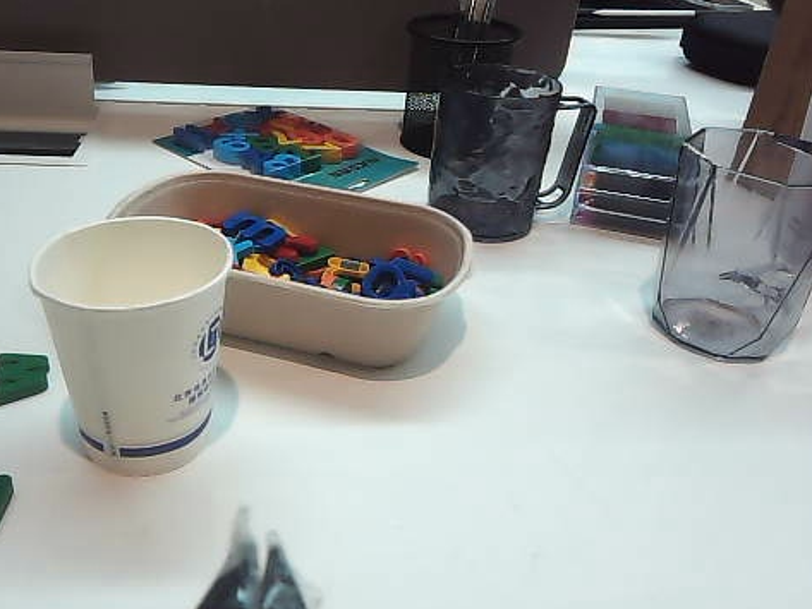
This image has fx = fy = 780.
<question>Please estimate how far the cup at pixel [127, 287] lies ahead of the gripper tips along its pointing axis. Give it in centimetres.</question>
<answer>21.2</answer>
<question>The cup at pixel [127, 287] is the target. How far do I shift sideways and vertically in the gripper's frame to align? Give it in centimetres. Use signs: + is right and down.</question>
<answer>[-8.2, 10.3]</answer>
